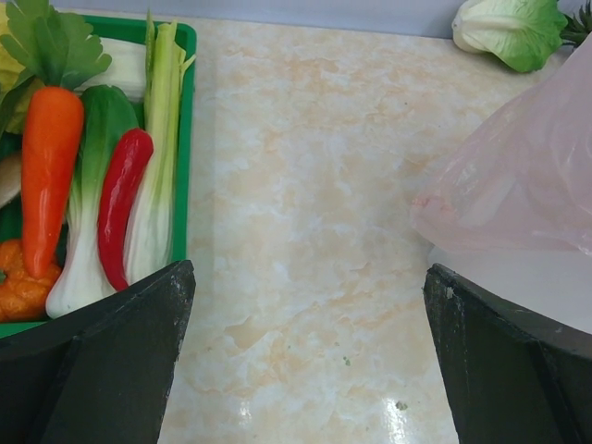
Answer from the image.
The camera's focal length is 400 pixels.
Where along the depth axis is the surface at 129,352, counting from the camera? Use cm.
10 centimetres
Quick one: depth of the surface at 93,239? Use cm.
36 centimetres
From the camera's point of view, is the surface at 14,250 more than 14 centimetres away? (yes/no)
yes
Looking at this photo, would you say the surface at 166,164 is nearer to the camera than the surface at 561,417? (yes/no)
no
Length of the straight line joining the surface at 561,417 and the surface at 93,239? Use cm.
37 centimetres
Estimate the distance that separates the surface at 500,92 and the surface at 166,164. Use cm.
52 centimetres
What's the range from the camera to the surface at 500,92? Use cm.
62 centimetres
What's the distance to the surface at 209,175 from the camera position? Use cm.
47 centimetres
